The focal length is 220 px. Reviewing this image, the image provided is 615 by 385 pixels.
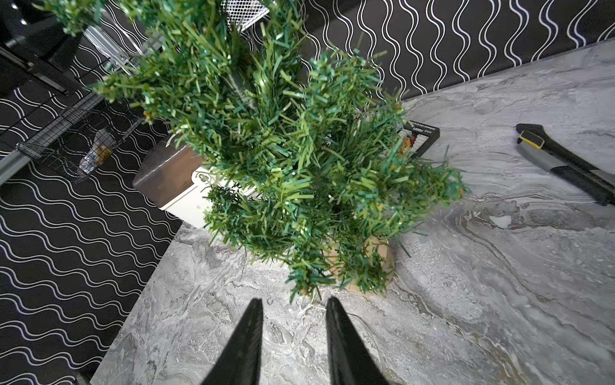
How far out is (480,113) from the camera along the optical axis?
40.2 centimetres

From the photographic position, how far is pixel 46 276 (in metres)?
0.520

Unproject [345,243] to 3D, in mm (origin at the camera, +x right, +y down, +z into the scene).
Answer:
(39, 42, 176)

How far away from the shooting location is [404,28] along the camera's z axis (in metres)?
0.455

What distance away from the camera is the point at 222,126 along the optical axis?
0.157 meters

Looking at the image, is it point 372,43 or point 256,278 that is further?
point 372,43

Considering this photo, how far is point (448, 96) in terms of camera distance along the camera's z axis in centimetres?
46.7

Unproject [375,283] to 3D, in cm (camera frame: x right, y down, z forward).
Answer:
(5.6, 6.4, 15.6)

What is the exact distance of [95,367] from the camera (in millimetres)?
584

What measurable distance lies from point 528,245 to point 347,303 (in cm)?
23.9

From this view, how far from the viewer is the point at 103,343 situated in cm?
59.8

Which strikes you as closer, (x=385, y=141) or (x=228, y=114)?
(x=228, y=114)

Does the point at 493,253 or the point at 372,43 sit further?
the point at 372,43

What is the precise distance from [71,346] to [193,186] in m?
0.487

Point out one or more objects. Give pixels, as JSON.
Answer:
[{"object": "utility knife", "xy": [558, 159]}]

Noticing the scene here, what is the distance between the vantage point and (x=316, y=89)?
11.9 centimetres

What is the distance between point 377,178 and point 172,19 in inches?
5.73

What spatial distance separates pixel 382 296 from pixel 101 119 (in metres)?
0.846
